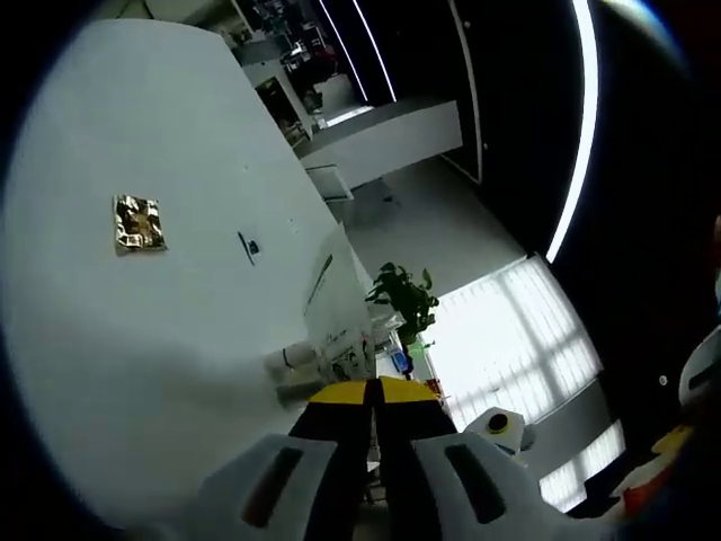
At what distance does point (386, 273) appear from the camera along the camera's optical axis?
115.2 cm

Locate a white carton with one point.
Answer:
[347, 344]

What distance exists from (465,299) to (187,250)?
2719 mm

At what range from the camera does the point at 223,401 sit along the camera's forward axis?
0.180m

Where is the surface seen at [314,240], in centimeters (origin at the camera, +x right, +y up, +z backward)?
(-16.6, 9.5, -76.9)

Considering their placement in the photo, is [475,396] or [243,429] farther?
[475,396]

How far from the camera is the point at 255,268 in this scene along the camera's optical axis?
35.7cm

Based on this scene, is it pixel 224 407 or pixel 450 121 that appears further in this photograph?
pixel 450 121

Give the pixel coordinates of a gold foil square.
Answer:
(140, 222)

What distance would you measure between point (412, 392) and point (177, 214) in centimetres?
30.0

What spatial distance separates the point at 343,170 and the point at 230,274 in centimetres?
292.0

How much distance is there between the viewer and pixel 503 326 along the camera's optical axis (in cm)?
222.3

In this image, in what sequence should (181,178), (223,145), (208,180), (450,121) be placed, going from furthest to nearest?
1. (450,121)
2. (223,145)
3. (208,180)
4. (181,178)

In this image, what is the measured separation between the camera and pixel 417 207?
3371mm

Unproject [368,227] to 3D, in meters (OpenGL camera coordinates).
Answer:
(0.055, 0.619, -3.448)

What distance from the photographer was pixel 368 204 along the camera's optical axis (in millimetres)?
3674

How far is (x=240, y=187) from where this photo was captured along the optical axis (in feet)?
1.303

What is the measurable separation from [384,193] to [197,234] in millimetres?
3684

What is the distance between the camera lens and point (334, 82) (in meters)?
4.283
